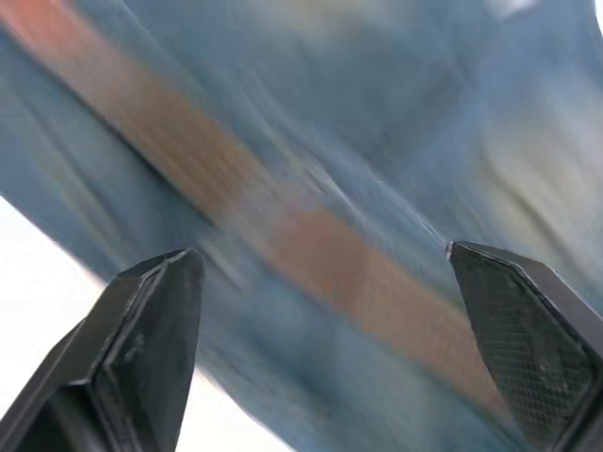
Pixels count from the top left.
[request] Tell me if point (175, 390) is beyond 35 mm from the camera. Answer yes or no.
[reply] Yes
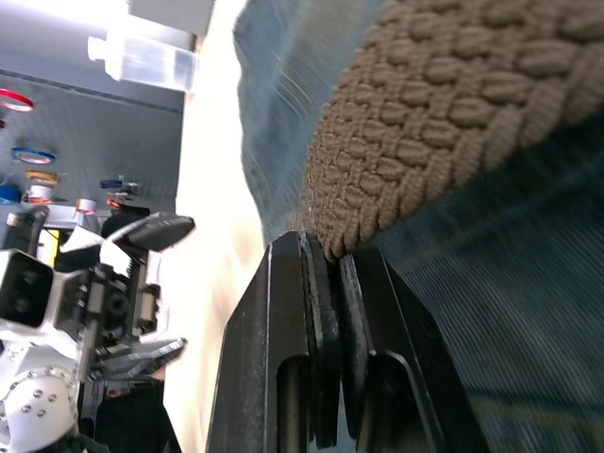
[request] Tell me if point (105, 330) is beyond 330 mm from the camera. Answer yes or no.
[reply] No
